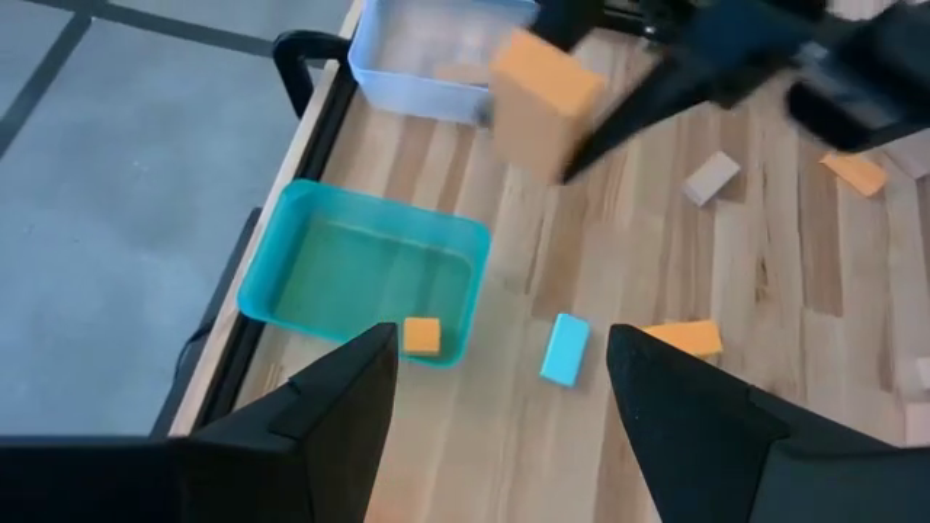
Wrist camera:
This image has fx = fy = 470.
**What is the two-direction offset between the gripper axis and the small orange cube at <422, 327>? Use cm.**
left 5, then down 13

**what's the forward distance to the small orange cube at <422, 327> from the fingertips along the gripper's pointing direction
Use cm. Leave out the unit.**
27

